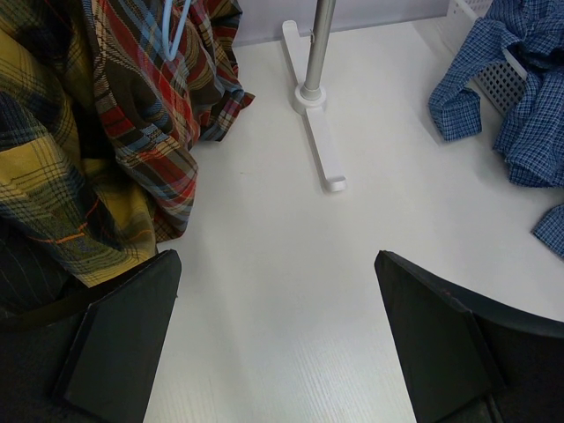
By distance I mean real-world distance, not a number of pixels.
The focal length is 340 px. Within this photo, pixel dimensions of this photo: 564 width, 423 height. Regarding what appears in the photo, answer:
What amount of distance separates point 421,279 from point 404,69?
2.196ft

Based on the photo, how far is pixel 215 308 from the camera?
447 millimetres

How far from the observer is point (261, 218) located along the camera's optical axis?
1.664 ft

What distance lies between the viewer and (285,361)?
427mm

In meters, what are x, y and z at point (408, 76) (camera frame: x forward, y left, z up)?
(0.662, -0.243, 0.269)

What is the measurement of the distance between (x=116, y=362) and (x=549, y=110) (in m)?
0.613

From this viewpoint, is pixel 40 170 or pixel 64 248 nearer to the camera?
pixel 40 170

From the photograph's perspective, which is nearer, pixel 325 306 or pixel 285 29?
pixel 325 306

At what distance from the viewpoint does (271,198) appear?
52.2 centimetres

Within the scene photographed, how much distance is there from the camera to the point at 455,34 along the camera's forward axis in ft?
2.165

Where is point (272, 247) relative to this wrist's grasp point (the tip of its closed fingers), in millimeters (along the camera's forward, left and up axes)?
(340, 13, -27)

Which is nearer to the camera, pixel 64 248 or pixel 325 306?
pixel 64 248

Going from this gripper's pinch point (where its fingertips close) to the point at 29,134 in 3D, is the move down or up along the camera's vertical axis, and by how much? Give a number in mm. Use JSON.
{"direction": "up", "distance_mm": 64}

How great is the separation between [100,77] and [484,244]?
1.772 ft

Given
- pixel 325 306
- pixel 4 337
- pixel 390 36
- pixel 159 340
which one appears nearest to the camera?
pixel 4 337

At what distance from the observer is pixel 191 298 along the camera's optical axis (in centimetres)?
45.0

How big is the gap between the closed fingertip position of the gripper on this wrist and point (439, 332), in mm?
72

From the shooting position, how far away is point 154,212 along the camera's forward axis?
0.385 m

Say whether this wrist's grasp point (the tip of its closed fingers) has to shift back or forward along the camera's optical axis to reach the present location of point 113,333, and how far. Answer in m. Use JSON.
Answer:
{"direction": "back", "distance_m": 0.058}

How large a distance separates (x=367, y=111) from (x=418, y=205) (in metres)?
0.197

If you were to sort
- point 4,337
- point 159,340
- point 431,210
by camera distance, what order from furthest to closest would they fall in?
point 431,210 > point 159,340 > point 4,337

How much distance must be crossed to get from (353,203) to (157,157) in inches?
13.64

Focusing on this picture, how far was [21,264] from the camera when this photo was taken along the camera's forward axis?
26.3 cm

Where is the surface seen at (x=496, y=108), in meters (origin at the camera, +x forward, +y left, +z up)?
(0.641, -0.402, 0.200)

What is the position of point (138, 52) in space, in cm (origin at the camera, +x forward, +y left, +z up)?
(22.6, 9.6, 10.8)

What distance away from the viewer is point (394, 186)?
0.550 m

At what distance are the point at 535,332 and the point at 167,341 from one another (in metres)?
0.432
